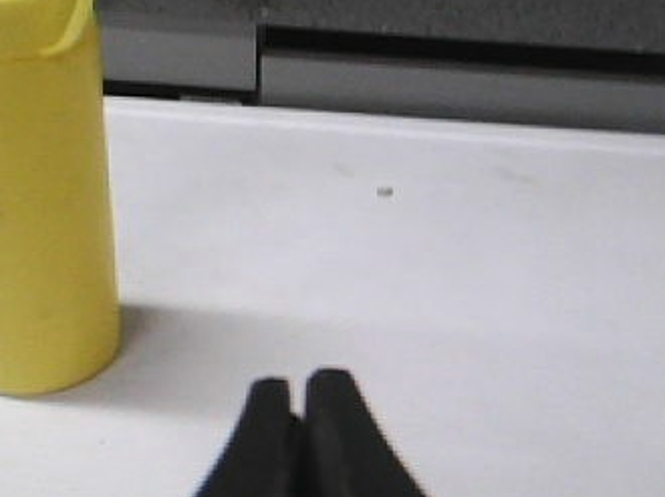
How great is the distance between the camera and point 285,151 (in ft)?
1.824

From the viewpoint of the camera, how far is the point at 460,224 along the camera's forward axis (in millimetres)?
500

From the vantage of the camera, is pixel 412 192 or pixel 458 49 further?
pixel 458 49

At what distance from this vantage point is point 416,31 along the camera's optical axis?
0.557 meters

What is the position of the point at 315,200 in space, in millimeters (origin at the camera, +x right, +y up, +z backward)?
(-9, 25, -514)

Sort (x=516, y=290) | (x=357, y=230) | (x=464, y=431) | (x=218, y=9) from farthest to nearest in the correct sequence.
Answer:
(x=218, y=9) > (x=357, y=230) > (x=516, y=290) > (x=464, y=431)

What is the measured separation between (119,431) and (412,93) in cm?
30.9

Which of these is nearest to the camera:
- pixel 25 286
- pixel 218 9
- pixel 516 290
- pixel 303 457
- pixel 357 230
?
pixel 303 457

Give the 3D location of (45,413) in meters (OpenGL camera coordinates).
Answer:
(-0.107, -0.061, -0.372)

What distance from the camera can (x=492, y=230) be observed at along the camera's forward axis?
1.625 ft

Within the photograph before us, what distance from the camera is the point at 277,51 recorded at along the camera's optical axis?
594 mm

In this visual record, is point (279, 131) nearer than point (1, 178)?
No

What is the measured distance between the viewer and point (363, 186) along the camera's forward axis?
528mm

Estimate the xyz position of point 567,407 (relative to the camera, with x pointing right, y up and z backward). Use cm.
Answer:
(9.0, -6.1, -39.2)

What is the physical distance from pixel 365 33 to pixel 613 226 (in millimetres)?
190

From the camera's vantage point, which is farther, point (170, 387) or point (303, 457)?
point (170, 387)

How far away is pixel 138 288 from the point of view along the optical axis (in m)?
0.441

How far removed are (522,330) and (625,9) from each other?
0.704ft

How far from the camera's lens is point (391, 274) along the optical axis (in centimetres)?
46.1

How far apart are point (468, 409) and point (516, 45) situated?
0.900ft

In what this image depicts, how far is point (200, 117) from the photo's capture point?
0.586 meters

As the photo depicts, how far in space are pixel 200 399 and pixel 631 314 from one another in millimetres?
193

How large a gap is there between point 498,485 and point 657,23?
0.304 meters
